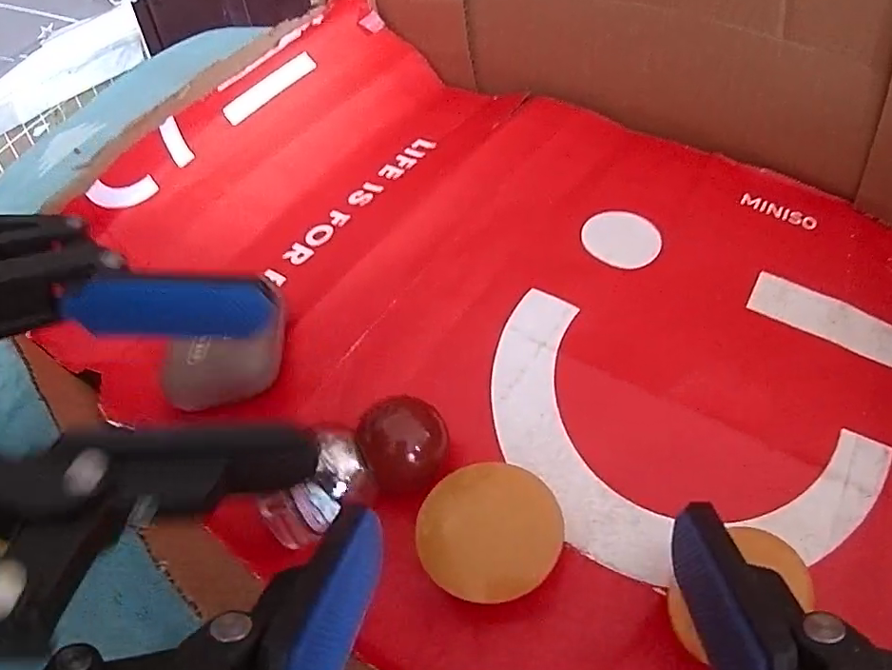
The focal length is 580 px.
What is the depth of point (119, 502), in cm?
7.9
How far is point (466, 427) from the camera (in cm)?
17.9
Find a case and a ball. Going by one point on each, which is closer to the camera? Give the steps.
Case: pixel (220, 362), depth ≈ 17.9 cm
Ball: pixel (402, 444), depth ≈ 15.4 cm
Compare the depths: 15.4 < 17.9
Answer: ball
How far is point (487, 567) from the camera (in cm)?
13.7
